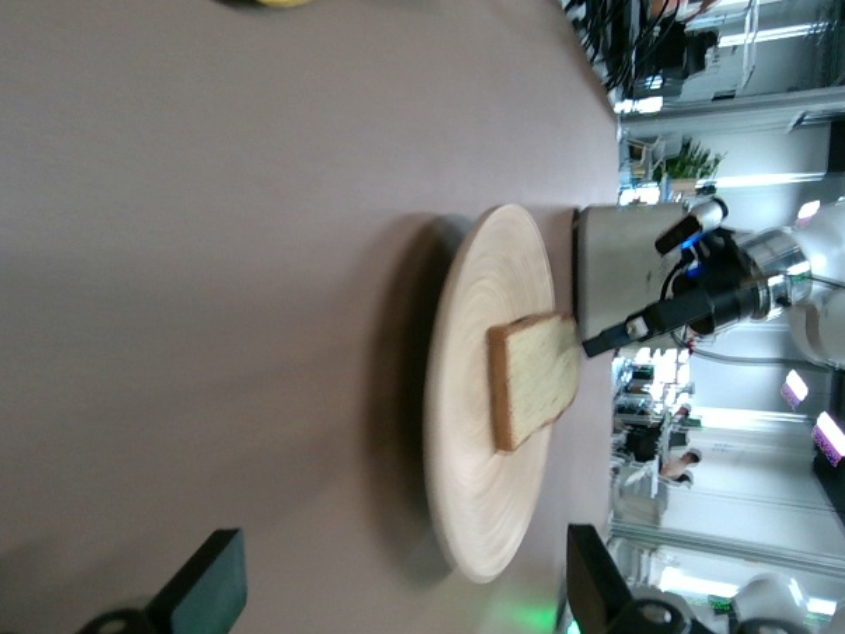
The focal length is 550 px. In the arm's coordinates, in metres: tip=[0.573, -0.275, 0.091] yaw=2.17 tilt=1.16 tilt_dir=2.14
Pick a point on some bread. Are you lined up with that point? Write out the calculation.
Bread: at (533, 352)
Going straight down, the gripper lands at: (181, 489)
Offset right in the image ≈ 0.377 m
Offset up in the image ≈ -0.005 m (measured parallel to the ground, though from here the point appears above the landing spot)
Image right, in the arm's axes = (cos(yaw), sin(yaw)) = (cos(2.17), sin(2.17)) = (-0.564, 0.826)
Image up, in the arm's axes = (-sin(yaw), cos(yaw)) = (-0.826, -0.564)
Move = offset right × image right + offset up × image up = 0.377 × (-0.564, 0.826) + (-0.005) × (-0.826, -0.564) = (-0.208, 0.314) m
Goal = tip + move = (0.573, -0.275) + (-0.208, 0.314) = (0.365, 0.039) m
Length of the move = √((-0.208)² + 0.314²) = 0.377 m
Lined up (within 0.02 m)? 0.377 ≥ 0.02, so no
